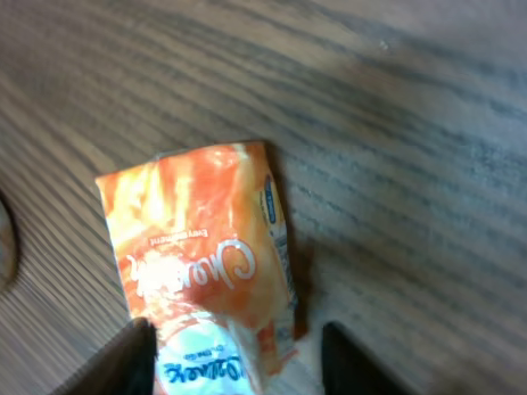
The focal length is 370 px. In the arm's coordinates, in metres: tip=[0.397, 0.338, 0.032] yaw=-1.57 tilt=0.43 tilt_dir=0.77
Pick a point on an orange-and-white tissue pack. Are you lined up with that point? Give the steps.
Orange-and-white tissue pack: pixel (196, 221)
Spot straight below the gripper: (254, 326)
Gap right in the image ≈ -0.016 m
Gap up in the image ≈ 0.029 m
Image right, in the arm's axes = (cos(yaw), sin(yaw)) = (cos(-1.57), sin(-1.57)) = (0.001, -1.000)
Image up, in the arm's axes = (-sin(yaw), cos(yaw)) = (1.000, 0.001)
Move = gap right * image right + gap up * image up = -0.016 * (0.001, -1.000) + 0.029 * (1.000, 0.001) = (0.029, 0.016) m
New position = tip + move = (0.397, 0.338) + (0.029, 0.016) = (0.426, 0.354) m
Length of the move = sqrt(0.029^2 + 0.016^2) = 0.033 m
Lined up (within 0.02 m)? 0.033 >= 0.02, so no
